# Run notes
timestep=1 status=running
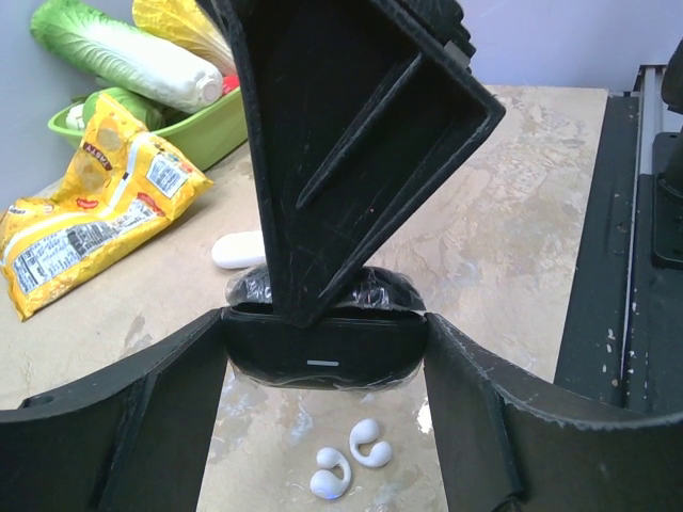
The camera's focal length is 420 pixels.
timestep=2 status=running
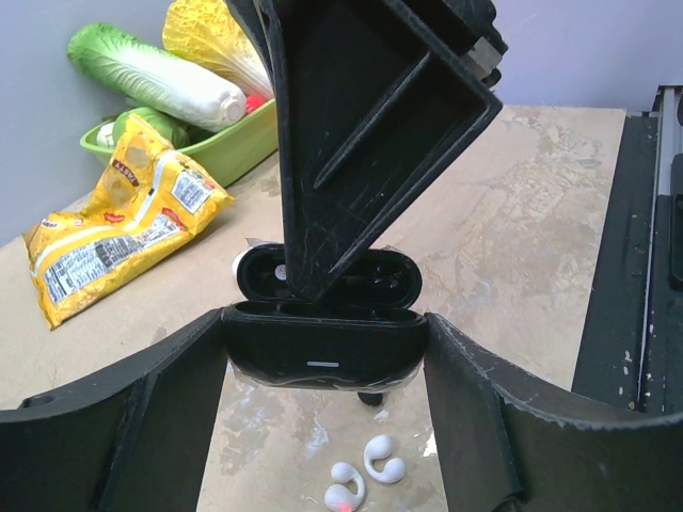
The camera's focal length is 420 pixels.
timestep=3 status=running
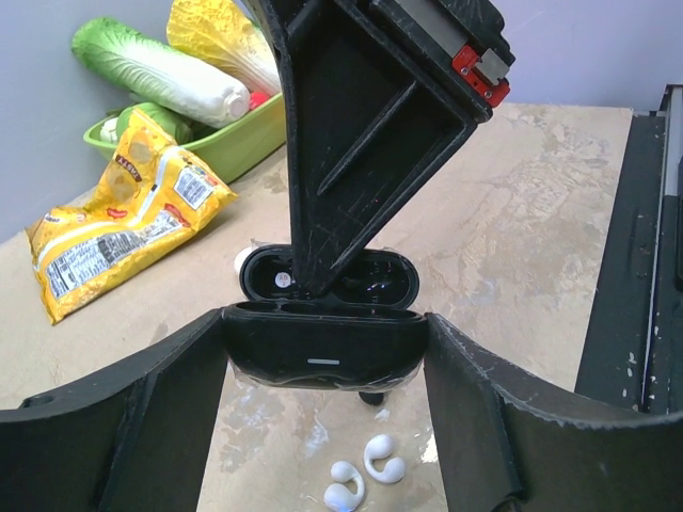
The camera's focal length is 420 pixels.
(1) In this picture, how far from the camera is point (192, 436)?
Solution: 11.2 cm.
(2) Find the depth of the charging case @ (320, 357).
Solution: 12.8 cm.
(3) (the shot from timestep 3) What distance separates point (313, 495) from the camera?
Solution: 25.0 cm.
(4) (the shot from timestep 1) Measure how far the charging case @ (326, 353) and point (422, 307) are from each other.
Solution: 3.4 cm.
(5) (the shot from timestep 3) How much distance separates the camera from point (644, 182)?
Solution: 42.2 cm.
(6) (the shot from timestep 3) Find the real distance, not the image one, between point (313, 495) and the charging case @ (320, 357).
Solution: 16.7 cm.
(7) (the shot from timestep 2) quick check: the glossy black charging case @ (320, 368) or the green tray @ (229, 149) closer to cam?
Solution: The glossy black charging case.
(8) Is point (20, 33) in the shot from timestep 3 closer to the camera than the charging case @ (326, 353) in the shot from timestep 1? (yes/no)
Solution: No.
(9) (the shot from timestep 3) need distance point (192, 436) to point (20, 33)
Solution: 67.3 cm.
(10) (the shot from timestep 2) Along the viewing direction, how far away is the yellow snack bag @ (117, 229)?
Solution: 48.8 cm.
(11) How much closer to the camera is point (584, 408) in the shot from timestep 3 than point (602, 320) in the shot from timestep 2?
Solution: 23.9 cm.
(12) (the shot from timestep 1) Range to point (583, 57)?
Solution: 57.0 cm.
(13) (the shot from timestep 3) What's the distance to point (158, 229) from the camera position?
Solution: 47.2 cm.
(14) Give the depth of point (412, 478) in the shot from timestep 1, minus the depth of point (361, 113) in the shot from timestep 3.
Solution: 10.1 cm.
